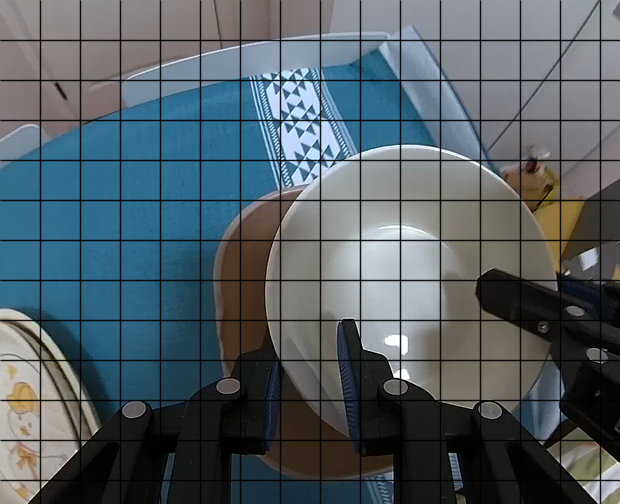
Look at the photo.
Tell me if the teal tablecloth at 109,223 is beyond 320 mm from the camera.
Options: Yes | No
No

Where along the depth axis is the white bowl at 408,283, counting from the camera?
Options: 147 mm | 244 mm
147 mm

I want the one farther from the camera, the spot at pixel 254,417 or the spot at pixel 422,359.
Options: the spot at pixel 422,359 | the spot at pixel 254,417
the spot at pixel 422,359

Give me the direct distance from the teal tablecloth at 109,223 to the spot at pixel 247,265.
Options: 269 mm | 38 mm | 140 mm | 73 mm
140 mm

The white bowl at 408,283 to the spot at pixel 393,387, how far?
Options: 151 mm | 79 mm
79 mm

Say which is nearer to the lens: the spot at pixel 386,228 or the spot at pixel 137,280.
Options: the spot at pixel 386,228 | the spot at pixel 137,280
the spot at pixel 386,228

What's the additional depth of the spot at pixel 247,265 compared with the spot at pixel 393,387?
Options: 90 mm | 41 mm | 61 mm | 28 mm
61 mm

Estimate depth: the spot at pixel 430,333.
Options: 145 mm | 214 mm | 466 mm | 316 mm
145 mm

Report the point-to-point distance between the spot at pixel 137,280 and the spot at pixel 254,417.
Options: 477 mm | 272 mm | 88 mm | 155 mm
155 mm

